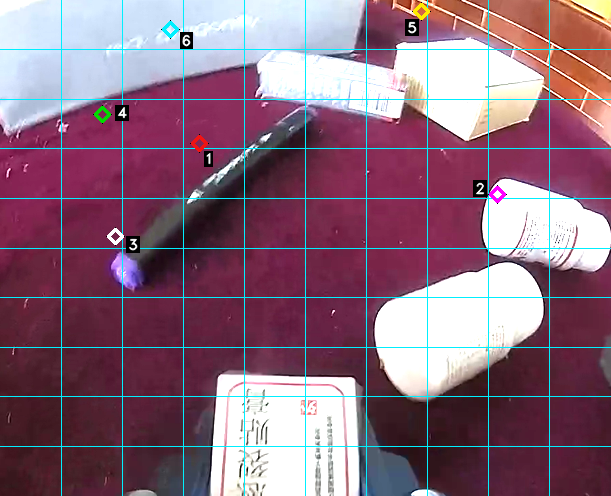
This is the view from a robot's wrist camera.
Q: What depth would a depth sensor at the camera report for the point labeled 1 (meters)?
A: 0.23 meters.
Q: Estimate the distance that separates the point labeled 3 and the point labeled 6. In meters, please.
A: 0.16 meters.
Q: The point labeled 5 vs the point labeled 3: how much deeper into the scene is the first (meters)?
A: 0.84 meters.
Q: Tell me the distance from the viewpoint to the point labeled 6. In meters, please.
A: 0.25 meters.
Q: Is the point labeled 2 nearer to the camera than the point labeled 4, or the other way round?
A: The point labeled 2.
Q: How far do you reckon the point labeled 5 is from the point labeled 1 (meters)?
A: 1.07 meters.
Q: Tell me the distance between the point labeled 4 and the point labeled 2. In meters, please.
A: 0.25 meters.
